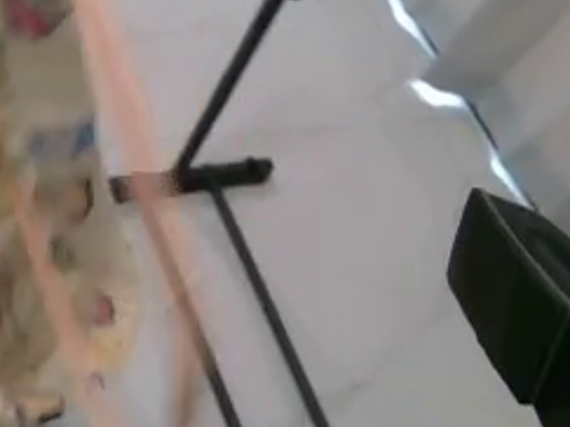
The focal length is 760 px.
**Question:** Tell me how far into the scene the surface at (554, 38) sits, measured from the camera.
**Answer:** I'd say 154 cm.

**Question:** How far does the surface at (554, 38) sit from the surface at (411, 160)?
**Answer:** About 33 cm.

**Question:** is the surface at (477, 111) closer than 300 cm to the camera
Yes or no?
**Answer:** yes

